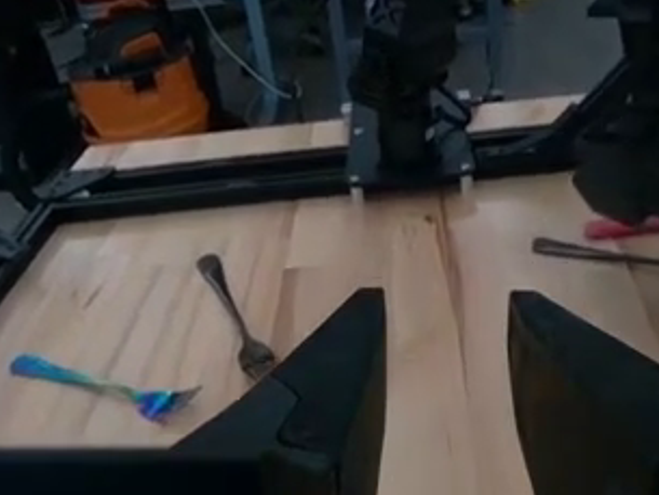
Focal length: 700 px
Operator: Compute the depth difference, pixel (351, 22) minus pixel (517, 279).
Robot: 83.6 inches
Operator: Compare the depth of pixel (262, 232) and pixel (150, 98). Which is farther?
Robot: pixel (150, 98)
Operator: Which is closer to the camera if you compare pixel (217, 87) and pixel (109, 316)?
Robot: pixel (109, 316)
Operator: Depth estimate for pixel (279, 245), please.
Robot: 25.1 inches
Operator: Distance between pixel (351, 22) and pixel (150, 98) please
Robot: 31.6 inches
